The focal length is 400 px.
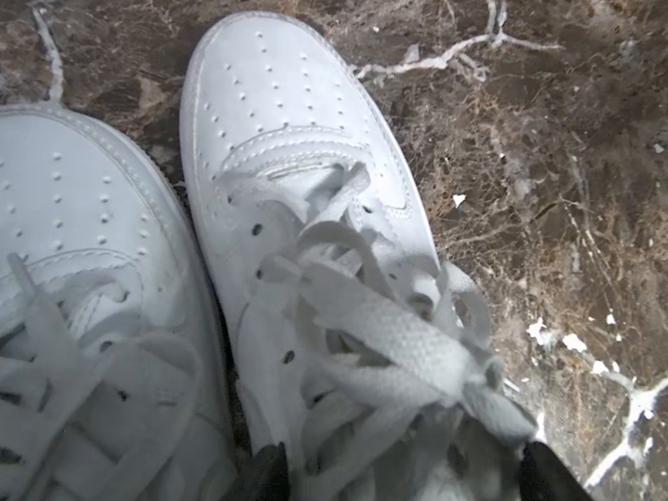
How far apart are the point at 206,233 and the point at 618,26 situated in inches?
11.40

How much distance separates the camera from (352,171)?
14.7 cm

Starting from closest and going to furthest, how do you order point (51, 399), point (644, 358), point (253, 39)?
point (51, 399) < point (253, 39) < point (644, 358)

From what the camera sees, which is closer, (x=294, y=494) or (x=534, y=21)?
(x=294, y=494)

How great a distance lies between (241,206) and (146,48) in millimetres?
118

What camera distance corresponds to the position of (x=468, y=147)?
0.22 metres

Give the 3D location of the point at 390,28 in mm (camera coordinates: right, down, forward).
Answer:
(33, -120, 225)

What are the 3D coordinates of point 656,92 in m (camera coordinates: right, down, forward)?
(0.219, -0.101, 0.240)

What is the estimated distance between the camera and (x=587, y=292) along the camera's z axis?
216 mm

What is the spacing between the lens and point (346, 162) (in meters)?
0.15

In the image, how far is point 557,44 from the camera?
0.24 metres

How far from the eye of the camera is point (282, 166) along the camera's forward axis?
145 millimetres

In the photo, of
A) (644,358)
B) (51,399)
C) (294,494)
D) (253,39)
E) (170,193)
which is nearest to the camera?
(294,494)

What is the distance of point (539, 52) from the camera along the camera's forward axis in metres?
0.23

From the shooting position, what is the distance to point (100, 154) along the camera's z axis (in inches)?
7.19

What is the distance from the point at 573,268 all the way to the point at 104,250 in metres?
0.23

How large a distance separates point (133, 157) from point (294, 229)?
0.10 meters

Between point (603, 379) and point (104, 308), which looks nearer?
point (104, 308)

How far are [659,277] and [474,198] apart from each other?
0.422ft

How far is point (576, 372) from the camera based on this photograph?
0.687 feet

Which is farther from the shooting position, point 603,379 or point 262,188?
point 603,379

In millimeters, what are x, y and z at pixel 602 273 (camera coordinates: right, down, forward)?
(159, 13, 219)

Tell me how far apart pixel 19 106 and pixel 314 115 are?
122mm
